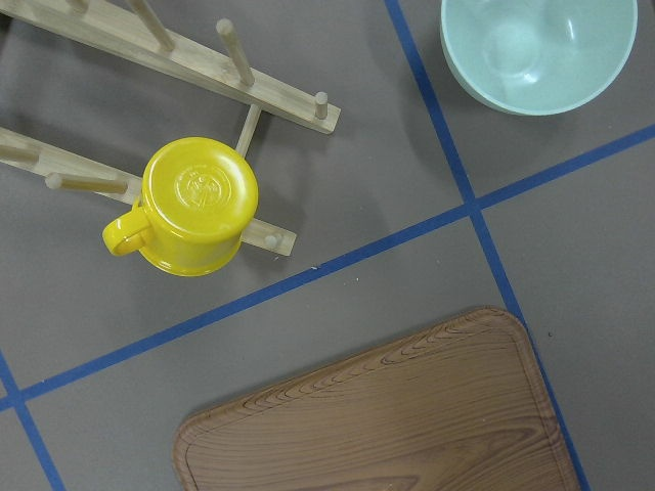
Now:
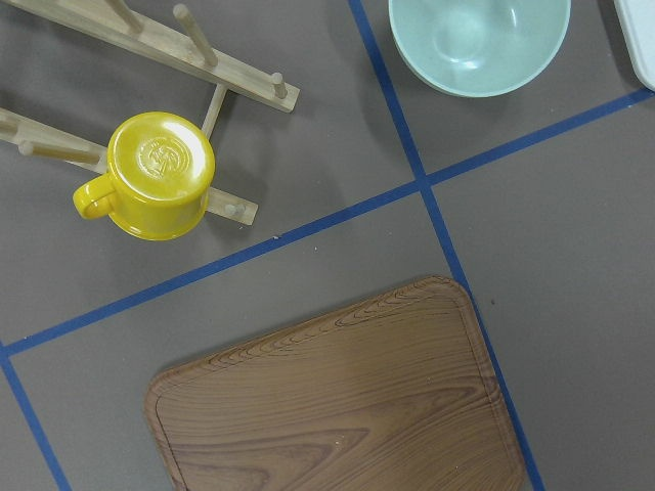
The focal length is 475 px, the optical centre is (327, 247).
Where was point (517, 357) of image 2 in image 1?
[577, 394]
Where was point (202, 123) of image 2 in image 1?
[235, 147]
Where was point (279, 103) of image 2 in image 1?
[319, 124]
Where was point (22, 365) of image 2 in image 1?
[39, 411]
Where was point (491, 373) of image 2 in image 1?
[551, 413]
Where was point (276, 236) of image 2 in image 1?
[315, 267]
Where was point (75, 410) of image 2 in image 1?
[97, 459]
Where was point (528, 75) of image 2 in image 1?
[593, 90]
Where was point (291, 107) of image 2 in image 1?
[331, 129]
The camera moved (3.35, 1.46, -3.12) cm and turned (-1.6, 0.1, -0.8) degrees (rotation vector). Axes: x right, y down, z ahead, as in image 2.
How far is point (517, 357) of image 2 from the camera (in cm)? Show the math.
Match in image 1: (577, 394)
Lens distortion: small
Without the rotation = (577, 394) rotated by (1.6, -0.1, 0.8) degrees = (572, 383)
Parallax in x = 572 - 517 = 55 px
Pixels from centre = 572 - 327 = 245 px
Depth = (focal length × move right - pixels from centre × move ahead) / parallax = (475 × 3.35 - 245 × (-3.12)) / 55 = (1591.25 - (-764.4)) / 55 = 2355.65 / 55 = 42.8 cm
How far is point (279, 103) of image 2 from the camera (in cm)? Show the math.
Match in image 1: (319, 124)
Lens distortion: small
Without the rotation = (319, 124) rotated by (1.6, -0.1, 0.8) degrees = (320, 110)
Parallax in x = 320 - 279 = 41 px
Pixels from centre = 320 - 327 = -7 px
Depth = (focal length × move right - pixels from centre × move ahead) / parallax = (475 × 3.35 - (-7) × (-3.12)) / 41 = (1591.25 - 21.84) / 41 = 1569.41 / 41 = 38.3 cm
